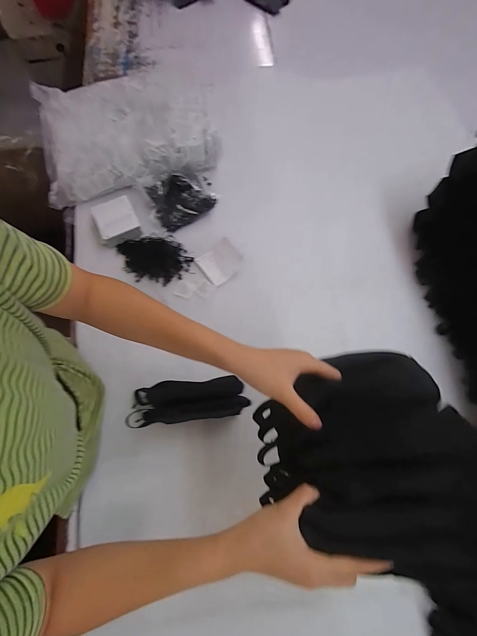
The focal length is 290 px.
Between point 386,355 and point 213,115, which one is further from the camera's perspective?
point 213,115

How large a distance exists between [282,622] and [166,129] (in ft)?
3.58

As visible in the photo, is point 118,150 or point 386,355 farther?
point 118,150

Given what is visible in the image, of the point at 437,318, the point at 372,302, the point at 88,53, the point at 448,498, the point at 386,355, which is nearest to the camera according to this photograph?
the point at 448,498

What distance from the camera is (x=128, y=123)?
2.480 ft

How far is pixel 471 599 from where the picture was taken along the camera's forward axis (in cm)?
42.4

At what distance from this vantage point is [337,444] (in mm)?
309

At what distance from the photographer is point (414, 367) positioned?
324mm

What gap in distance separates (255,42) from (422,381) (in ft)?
4.22

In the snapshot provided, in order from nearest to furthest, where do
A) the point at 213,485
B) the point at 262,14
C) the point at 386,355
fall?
the point at 386,355 → the point at 213,485 → the point at 262,14

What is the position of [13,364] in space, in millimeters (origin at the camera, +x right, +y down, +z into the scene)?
(-199, 42, 241)

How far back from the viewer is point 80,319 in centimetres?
36.6

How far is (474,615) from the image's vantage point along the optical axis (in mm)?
421

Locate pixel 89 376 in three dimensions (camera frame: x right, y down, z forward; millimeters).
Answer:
(-263, 107, 485)

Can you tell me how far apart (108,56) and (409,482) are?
1.36 metres

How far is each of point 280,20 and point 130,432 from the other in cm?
148.5

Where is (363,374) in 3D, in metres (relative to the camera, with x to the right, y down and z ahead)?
(0.145, 0.070, 0.341)

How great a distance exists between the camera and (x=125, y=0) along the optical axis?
112.4cm

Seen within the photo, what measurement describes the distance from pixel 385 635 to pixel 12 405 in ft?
2.29

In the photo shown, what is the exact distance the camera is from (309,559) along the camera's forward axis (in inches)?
10.25

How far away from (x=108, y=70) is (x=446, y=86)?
1.47 metres

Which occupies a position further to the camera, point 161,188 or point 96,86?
point 96,86

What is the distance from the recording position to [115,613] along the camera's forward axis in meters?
0.27
